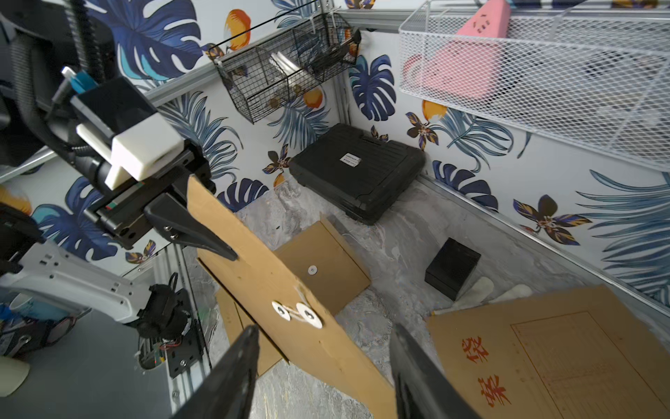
Q: What distance is the black case @ <359, 170> from the camera at?
A: Estimated at 70.5 cm.
Q: distance the surface at <536, 101> and the black case @ <359, 170>
A: approx 43.0 cm
Q: Distance of the surface at <94, 214> from the lens?
A: That's 18.5 cm.
